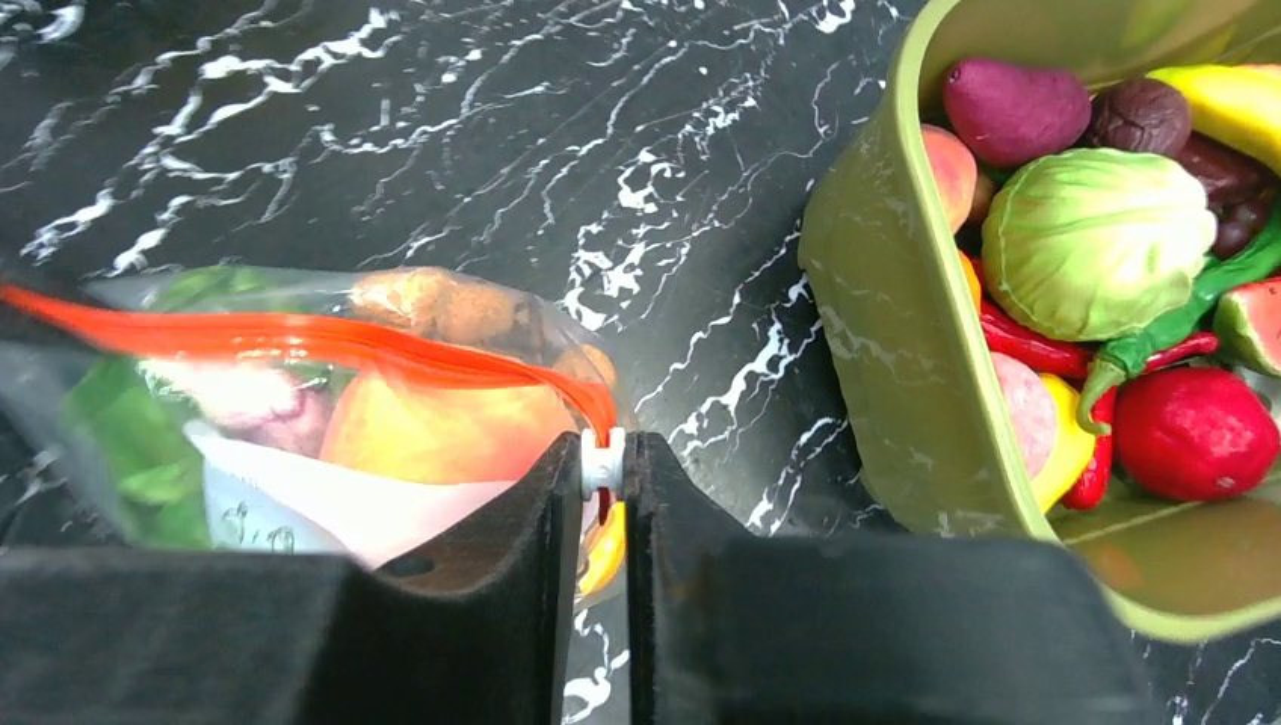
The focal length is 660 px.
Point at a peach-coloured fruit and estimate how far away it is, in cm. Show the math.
Position in the image: (953, 166)
Edges: (942, 128), (967, 215)
Span in the image = sqrt((967 - 942)^2 + (215 - 128)^2) = 91 px
Real span ≈ 4.8 cm
Depth = focal length * real span / span in the image = 660 * 4.8 / 91 = 34.8 cm
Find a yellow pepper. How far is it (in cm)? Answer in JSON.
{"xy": [1074, 438], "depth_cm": 33.4}
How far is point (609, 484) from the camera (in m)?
0.133
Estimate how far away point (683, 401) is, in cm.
39.3
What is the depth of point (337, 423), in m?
0.168
